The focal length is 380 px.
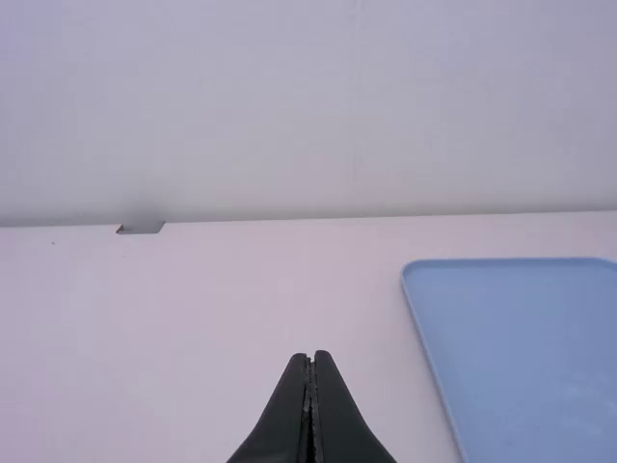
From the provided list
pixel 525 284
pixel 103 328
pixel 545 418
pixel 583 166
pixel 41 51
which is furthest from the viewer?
pixel 583 166

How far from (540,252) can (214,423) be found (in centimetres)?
44.5

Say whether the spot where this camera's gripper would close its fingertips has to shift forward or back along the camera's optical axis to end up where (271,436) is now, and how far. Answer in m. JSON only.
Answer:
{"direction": "back", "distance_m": 0.037}

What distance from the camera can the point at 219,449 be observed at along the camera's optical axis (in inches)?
10.85

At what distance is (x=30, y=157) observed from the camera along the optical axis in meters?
0.552

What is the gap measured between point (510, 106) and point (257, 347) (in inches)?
18.60

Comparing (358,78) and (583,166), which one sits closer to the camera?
(358,78)

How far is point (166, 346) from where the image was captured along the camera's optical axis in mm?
361

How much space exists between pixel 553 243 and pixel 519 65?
0.245m

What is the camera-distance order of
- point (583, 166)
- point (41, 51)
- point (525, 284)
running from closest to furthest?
1. point (525, 284)
2. point (41, 51)
3. point (583, 166)

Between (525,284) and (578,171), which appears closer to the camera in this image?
(525,284)

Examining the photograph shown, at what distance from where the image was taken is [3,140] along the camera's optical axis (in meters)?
0.538

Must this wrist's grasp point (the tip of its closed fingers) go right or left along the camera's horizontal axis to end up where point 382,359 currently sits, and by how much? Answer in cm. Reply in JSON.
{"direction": "right", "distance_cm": 6.6}

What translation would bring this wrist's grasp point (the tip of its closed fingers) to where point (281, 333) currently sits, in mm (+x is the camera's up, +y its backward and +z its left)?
(-62, -281, 28)

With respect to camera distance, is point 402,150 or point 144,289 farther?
point 402,150

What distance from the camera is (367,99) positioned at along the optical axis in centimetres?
52.1

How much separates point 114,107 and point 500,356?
55.9cm

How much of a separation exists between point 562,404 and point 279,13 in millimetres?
505

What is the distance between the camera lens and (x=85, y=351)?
35.7cm

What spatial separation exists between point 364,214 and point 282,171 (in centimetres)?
14.9

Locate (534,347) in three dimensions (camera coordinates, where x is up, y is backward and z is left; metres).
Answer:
(-0.105, -0.351, -0.211)

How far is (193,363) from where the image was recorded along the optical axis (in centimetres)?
34.4

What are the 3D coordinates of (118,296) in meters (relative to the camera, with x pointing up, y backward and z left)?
(-0.069, -0.426, 0.217)

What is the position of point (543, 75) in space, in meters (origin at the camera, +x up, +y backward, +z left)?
(0.218, -0.509, -0.318)

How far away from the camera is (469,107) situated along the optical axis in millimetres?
529

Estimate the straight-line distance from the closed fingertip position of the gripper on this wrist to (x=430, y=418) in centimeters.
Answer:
24.6

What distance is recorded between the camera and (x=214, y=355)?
1.152 ft
